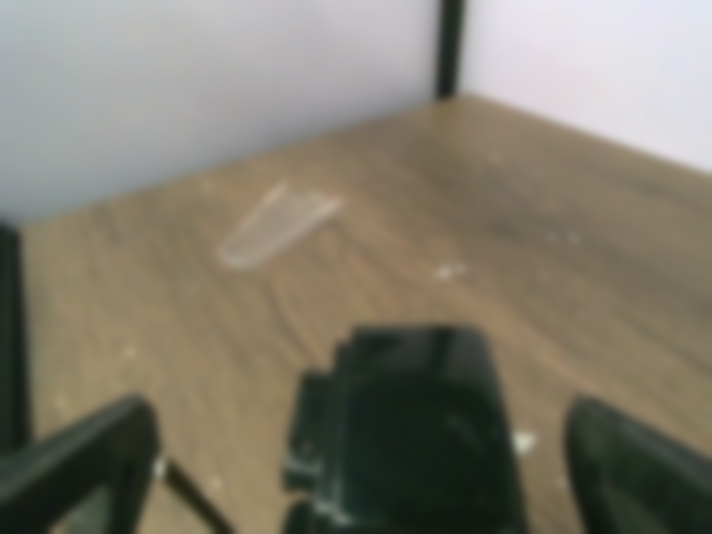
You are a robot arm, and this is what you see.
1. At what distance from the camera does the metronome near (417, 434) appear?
6.1cm.
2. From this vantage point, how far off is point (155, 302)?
38.1cm.
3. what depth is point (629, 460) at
7.2cm.
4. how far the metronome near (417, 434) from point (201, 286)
36.4cm.
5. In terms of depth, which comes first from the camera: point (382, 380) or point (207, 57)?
Point (382, 380).
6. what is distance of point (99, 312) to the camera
37.3cm.
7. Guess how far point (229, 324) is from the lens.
35.5cm.
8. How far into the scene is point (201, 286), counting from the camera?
39.4cm.
